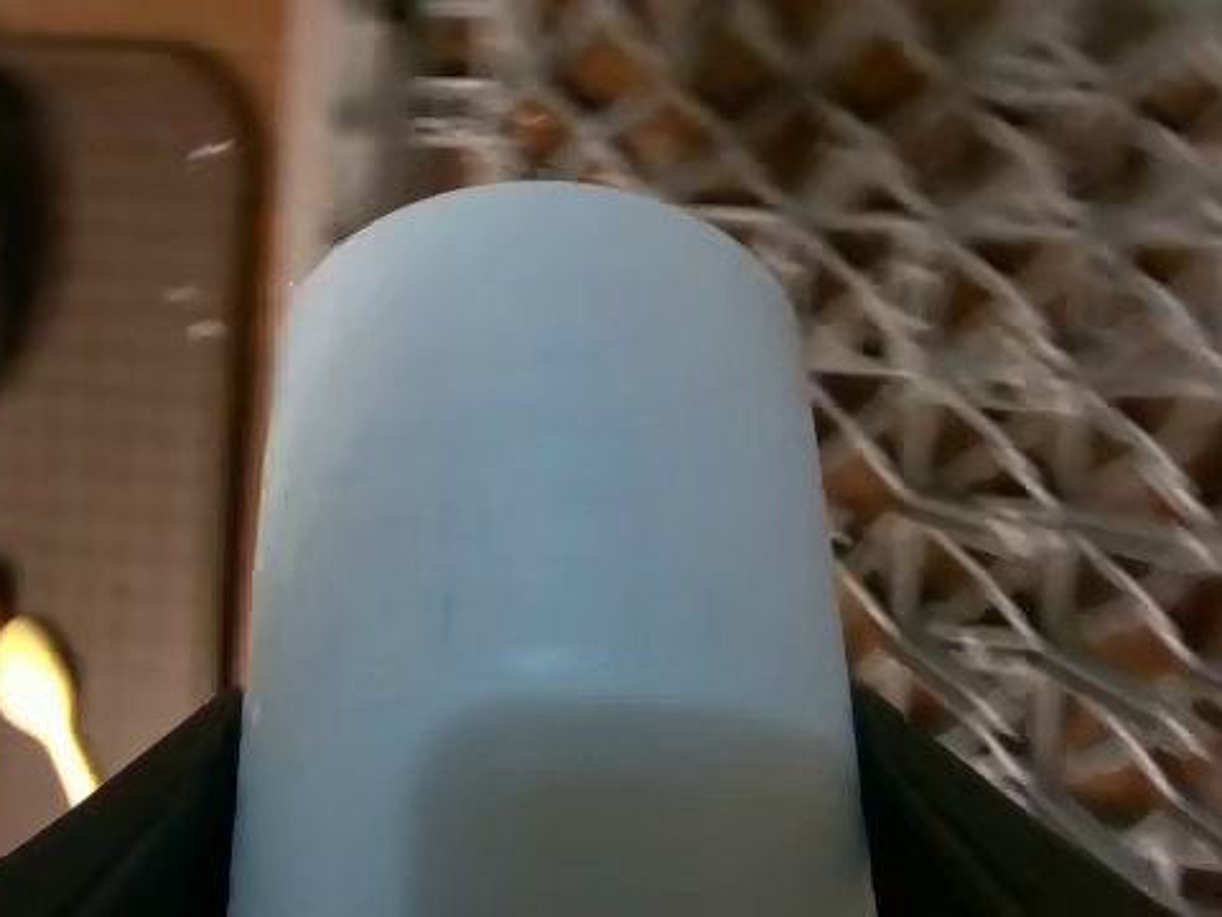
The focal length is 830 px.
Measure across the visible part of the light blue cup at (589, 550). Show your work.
Real size: about 5.8 cm
Edges: (258, 550), (828, 550)
Apparent size = 828 - 258 = 570 px
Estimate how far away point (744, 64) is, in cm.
32.0
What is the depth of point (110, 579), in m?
0.36
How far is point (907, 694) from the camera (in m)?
0.32
